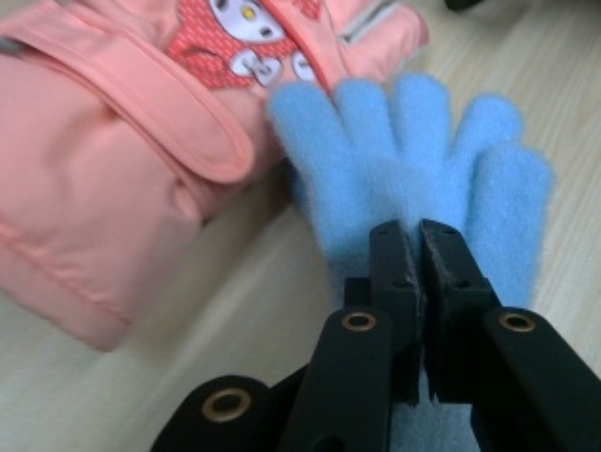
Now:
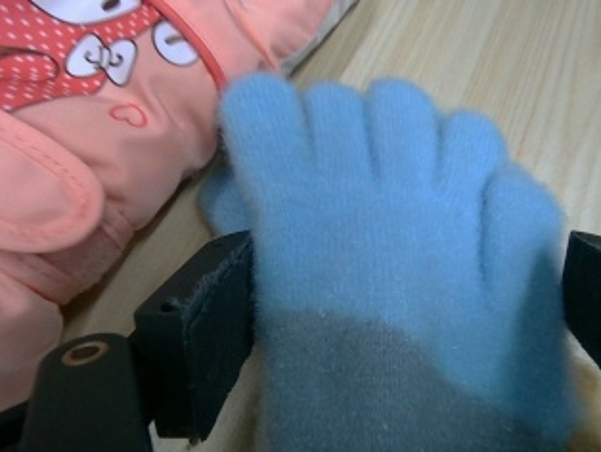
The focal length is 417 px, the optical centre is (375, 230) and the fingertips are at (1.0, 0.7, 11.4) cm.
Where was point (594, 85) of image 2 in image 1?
[570, 152]
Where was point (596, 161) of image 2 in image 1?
[562, 207]
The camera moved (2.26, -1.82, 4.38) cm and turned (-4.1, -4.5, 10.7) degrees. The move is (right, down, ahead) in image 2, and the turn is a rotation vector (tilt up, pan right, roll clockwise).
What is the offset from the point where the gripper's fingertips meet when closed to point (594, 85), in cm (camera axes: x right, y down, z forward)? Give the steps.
Match in image 1: (570, 152)
Lens distortion: small
Corrected for the turn = (570, 152) rotated by (4.1, 4.5, -10.7) degrees = (594, 77)
Disparity in y = 77 - 85 = -8 px, too small to triangulate
Depth ≈ 14.6 cm
Right of the camera = (x - centre x) * depth / focal length = (594 - 375) * 14.6 / 417 = 7.7 cm
Down from the camera = (y - centre y) * depth / focal length = (85 - 230) * 14.6 / 417 = -5.1 cm
From the fingertips = (right, down, depth) - fingertips = (7.7, -5.1, 14.6) - (1.0, 0.7, 11.4) = (6.7, -5.8, 3.2) cm
Between the fingers? no
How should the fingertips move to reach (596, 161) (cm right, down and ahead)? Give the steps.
Match in image 1: (562, 207)
Lens distortion: small
Corrected for the turn = (562, 207) rotated by (4.1, 4.5, -10.7) degrees = (594, 136)
Disparity in y = 136 - 161 = -25 px
Pixels from centre = 136 - 230 = -94 px
Depth = (focal length * move down - pixels from centre * move ahead) / disparity = (417 * (-1.82) - (-94) * 4.38) / (-25) = (-758.94 - (-411.72)) / (-25) = -347.22 / (-25) = 13.9 cm
Right of the camera = (x - centre x) * depth / focal length = (596 - 375) * 13.9 / 417 = 7.4 cm
Down from the camera = (y - centre y) * depth / focal length = (161 - 230) * 13.9 / 417 = -2.3 cm
From the fingertips = (right, down, depth) - fingertips = (7.4, -2.3, 13.9) - (1.0, 0.7, 11.4) = (6.4, -3.0, 2.5) cm
Between the fingers? no
